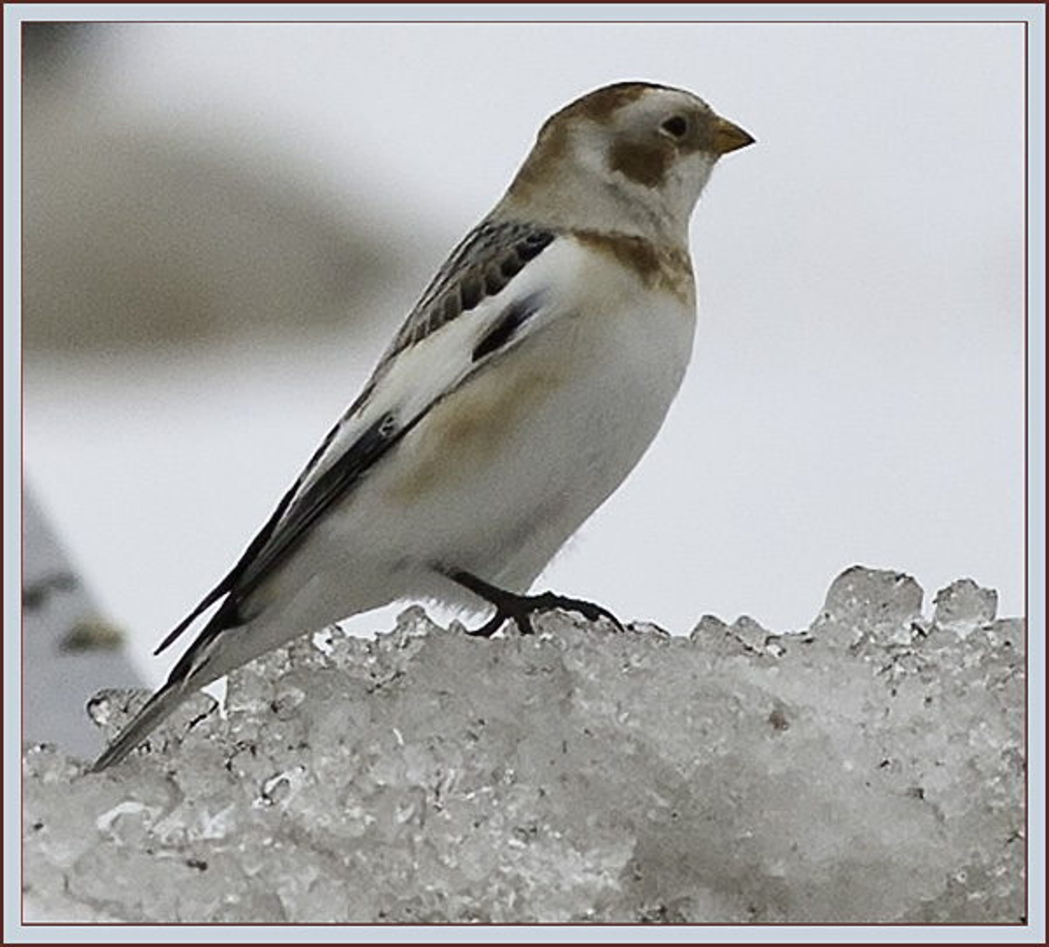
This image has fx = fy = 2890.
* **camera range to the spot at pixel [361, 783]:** 17.2 in
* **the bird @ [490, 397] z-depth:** 19.1 in
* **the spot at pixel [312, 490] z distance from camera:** 19.4 in
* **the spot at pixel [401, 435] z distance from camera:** 19.3 in
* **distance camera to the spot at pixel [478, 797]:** 17.2 in
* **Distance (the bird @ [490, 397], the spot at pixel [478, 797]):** 3.1 in
